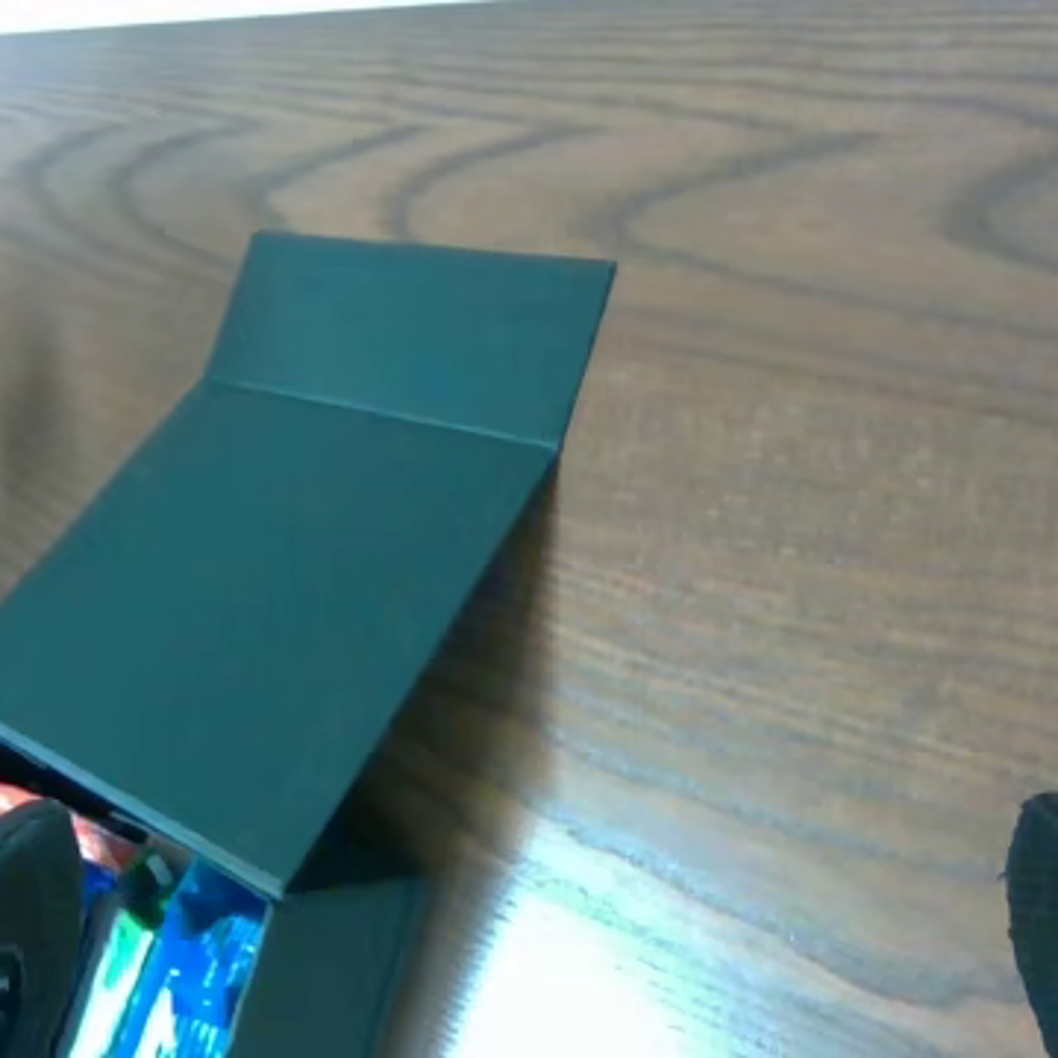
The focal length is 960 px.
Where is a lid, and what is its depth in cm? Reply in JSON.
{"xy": [198, 659], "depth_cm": 34.9}
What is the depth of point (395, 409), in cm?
40.7
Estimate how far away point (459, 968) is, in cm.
33.7
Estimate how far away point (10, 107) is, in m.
0.607
